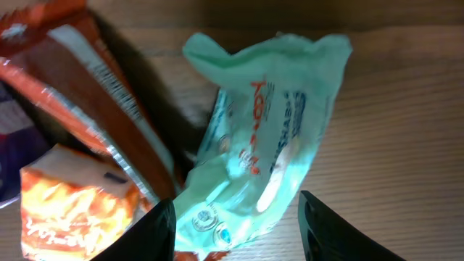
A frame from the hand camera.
Should someone who says the red-orange packet at (59, 66) appears right of the gripper in the wrist camera view be corrected? -> yes
Suppose the photo fades out column by column, beginning on the right. Is the red-orange packet at (59, 66) gone before the middle of the picture? -> no
